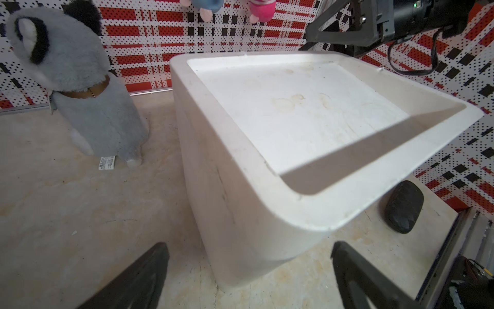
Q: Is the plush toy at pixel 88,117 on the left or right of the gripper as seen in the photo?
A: Left
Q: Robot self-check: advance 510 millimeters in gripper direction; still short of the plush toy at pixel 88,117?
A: No
